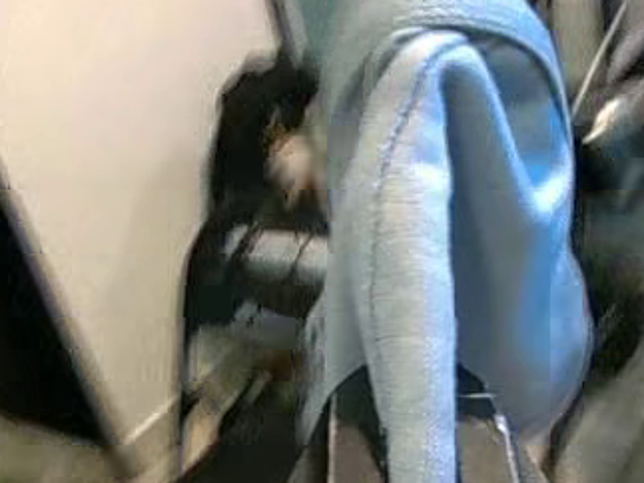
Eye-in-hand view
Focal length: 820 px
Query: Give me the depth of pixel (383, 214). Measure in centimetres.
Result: Around 8.9 cm.
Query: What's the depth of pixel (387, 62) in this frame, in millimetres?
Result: Around 105 mm.
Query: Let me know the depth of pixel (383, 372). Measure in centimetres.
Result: Around 8.2 cm.
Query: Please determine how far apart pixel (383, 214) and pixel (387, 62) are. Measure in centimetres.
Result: Around 2.6 cm.
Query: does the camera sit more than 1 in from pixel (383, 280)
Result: Yes.
